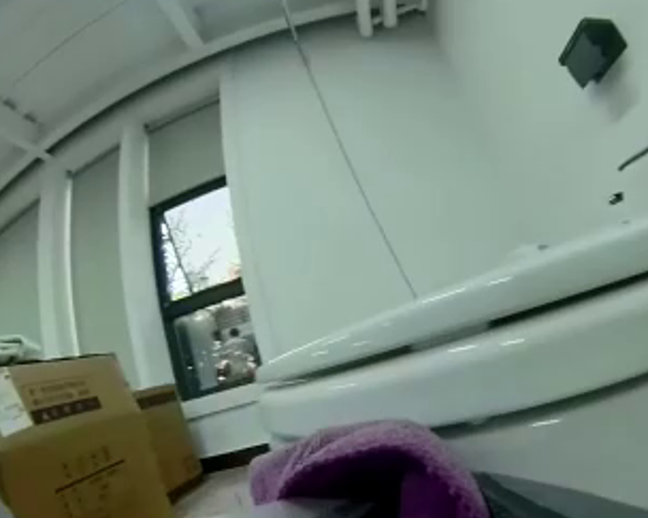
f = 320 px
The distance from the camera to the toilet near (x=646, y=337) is 6.6 centimetres.
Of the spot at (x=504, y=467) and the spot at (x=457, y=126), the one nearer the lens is the spot at (x=504, y=467).
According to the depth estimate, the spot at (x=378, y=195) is 188.3 centimetres from the camera.
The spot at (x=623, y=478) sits 6.9 centimetres from the camera.
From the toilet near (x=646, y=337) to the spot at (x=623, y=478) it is 6.2 centimetres.
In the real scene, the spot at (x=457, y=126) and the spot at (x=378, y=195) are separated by 67.2 centimetres, point to point.
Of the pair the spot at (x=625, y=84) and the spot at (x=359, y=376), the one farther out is the spot at (x=625, y=84).
